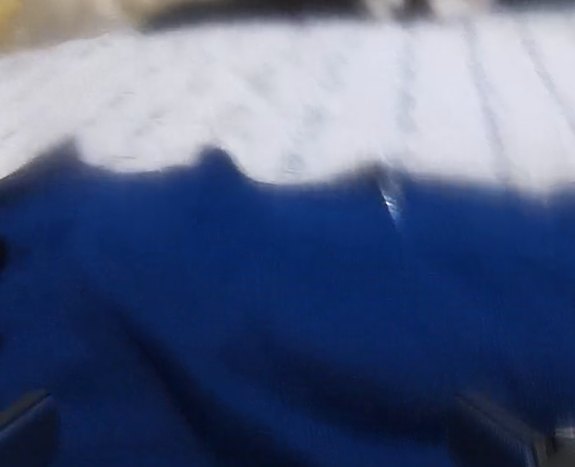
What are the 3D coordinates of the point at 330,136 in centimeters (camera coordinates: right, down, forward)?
(3.1, -7.0, 42.3)

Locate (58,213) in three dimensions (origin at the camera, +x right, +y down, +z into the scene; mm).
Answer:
(-126, -12, 313)

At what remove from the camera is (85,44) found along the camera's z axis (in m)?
0.750

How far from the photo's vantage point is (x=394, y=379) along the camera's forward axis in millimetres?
179

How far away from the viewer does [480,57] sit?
57.6 centimetres

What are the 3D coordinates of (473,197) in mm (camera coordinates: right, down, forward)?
(105, -21, 324)

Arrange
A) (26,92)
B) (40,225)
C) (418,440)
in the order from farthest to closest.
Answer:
1. (26,92)
2. (40,225)
3. (418,440)

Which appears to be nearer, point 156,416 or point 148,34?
point 156,416

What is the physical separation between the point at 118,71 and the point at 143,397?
1.626 feet

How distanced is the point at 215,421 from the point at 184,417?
0.045ft

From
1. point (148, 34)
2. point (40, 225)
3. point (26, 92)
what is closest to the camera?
point (40, 225)

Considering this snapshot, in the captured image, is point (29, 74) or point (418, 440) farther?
point (29, 74)

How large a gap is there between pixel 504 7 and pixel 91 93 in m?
0.598

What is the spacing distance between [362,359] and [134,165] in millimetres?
268

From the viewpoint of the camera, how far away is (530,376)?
0.175m

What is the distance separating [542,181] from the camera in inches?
13.70

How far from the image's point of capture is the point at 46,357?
0.223 meters

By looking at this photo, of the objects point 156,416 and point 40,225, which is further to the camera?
point 40,225

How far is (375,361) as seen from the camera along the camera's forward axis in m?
0.185

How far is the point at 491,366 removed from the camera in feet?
0.586

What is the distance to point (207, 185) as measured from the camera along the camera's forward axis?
32.5cm

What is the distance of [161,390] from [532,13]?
75.7cm

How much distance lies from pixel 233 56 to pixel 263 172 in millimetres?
290
